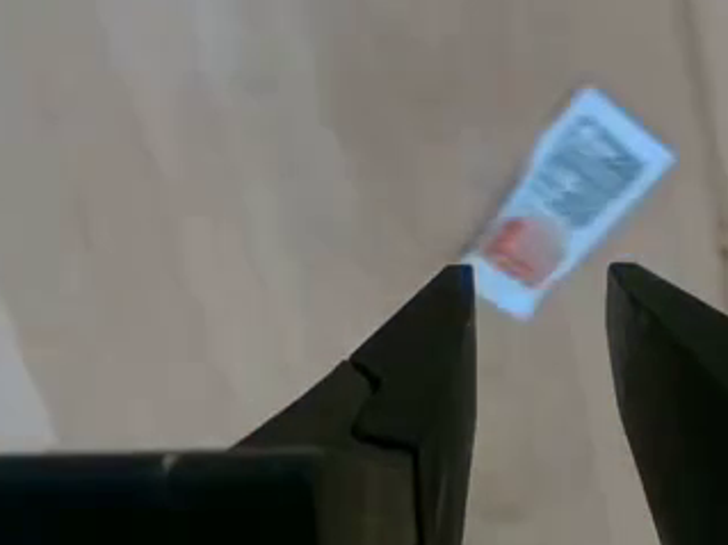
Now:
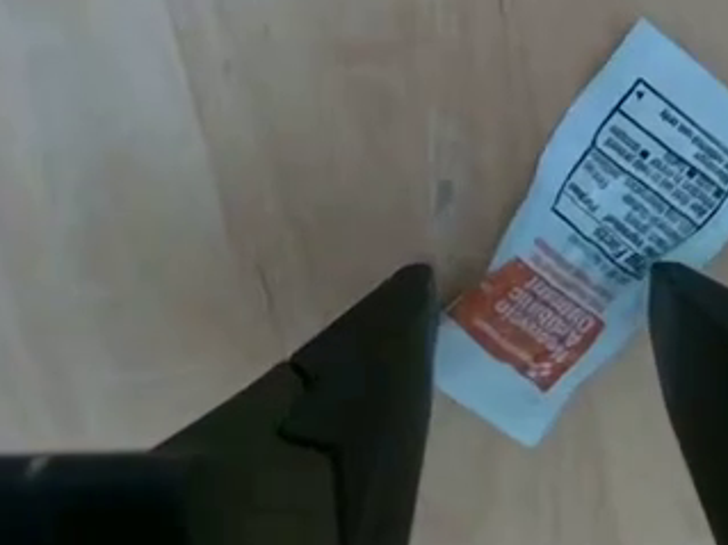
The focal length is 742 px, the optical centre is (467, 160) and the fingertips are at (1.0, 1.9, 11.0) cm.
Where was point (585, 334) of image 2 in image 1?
[554, 256]
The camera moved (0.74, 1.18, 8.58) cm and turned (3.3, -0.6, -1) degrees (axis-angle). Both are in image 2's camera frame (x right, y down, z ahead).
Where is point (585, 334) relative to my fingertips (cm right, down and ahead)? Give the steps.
Same point in image 1: (554, 256)
Lens distortion: small
Corrected for the turn = (554, 256) rotated by (-3.3, 0.6, 1) degrees = (561, 302)
Parallax in y = 302 - 334 = -32 px
Pixels from centre = 302 - 160 = 142 px
Depth = (focal length × move down - pixels from centre × move ahead) / parallax = (742 × 1.18 - 142 × 8.58) / (-32) = (875.56 - 1218.36) / (-32) = -342.8 / (-32) = 10.7 cm
Right of the camera = (x - centre x) × depth / focal length = (585 - 467) × 10.7 / 742 = 1.7 cm
Down from the camera = (y - centre y) × depth / focal length = (334 - 160) × 10.7 / 742 = 2.5 cm
Offset = (right, down, depth) - fingertips = (1.7, 2.5, 10.7) - (1.0, 1.9, 11.0) = (0.7, 0.6, -0.3) cm
Would closing now pinch that exact spot? yes
